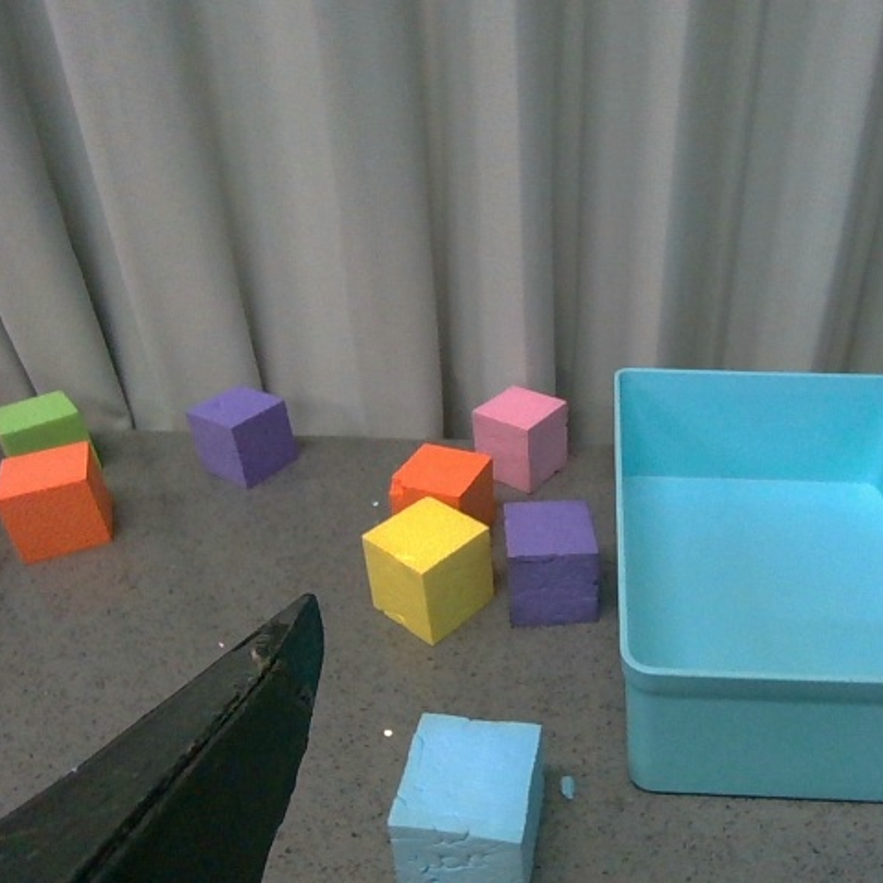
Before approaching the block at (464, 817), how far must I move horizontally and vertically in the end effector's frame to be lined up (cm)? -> The gripper should go 4.4 centimetres to the left and 22.2 centimetres down.
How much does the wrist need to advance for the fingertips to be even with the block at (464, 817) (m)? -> Roughly 0.115 metres.
